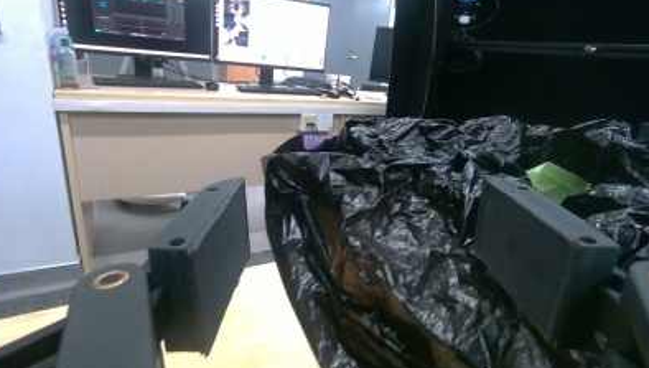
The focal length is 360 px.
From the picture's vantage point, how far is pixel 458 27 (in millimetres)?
1507

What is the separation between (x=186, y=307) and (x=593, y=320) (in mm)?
80

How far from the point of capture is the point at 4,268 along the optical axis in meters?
1.291

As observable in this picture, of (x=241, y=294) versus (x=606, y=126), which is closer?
(x=606, y=126)

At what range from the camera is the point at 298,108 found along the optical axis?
1611 millimetres

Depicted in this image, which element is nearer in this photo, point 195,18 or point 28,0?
point 28,0

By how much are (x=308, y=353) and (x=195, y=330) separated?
407 mm

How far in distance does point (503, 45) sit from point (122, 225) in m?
1.924

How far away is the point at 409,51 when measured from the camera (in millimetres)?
1495

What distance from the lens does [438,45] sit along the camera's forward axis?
4.919ft

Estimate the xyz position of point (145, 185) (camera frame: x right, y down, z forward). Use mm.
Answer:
(-729, 6, 1456)

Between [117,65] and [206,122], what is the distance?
27.98 inches

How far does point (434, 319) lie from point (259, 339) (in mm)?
383

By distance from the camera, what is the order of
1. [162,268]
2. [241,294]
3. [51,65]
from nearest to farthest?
[162,268], [241,294], [51,65]

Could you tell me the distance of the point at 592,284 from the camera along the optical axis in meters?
0.066

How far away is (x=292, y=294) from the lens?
188 millimetres

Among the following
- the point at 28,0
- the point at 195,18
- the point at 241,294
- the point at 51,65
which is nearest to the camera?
the point at 241,294

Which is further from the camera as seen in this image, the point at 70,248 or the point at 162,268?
the point at 70,248

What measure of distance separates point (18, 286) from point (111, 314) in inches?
67.03

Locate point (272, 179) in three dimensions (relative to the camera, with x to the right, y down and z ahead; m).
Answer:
(-0.031, -0.003, 0.216)

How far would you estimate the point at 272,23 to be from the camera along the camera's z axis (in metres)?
1.782

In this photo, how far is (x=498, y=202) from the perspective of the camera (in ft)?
0.296

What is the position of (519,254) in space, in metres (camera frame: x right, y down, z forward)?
(0.045, 0.016, 0.081)
